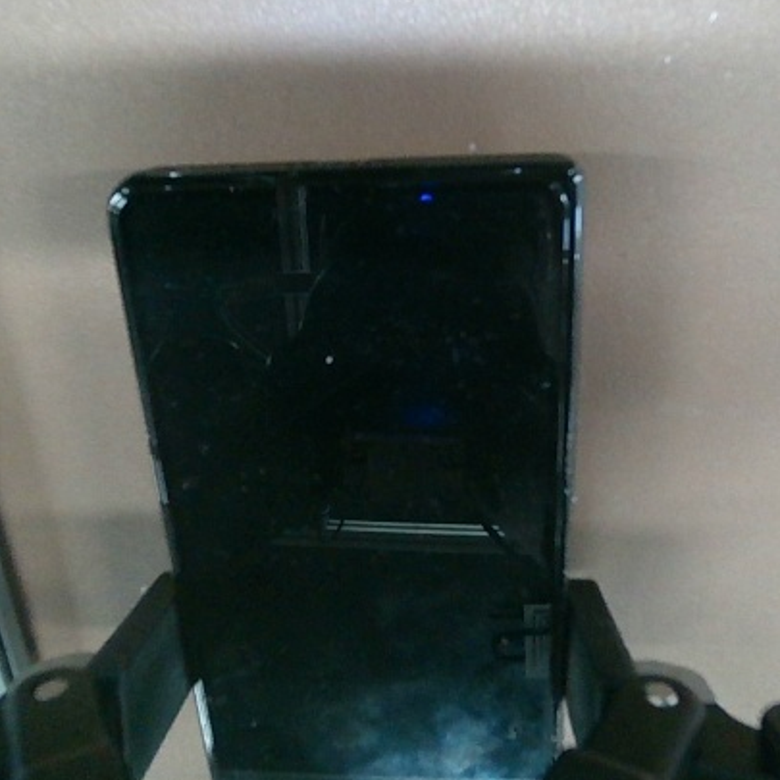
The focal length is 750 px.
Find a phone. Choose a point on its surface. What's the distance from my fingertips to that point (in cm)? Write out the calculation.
Where the fingertips would meet: pixel (385, 605), depth ≈ 16.4 cm
Phone: pixel (355, 330), depth ≈ 11.4 cm
Ahead = object depth − fingertip depth = 11.4 − 16.4 = -5.0 cm
Right of the fingertips ≈ -0.1 cm
Down from the fingertips ≈ -6.0 cm
Total distance = √(ahead² + right² + down²) = √((-5.0)² + (-0.1)² + (-6.0)²) = 7.8 cm
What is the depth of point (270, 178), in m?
0.11
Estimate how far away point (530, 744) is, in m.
0.14
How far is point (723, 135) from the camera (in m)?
0.12
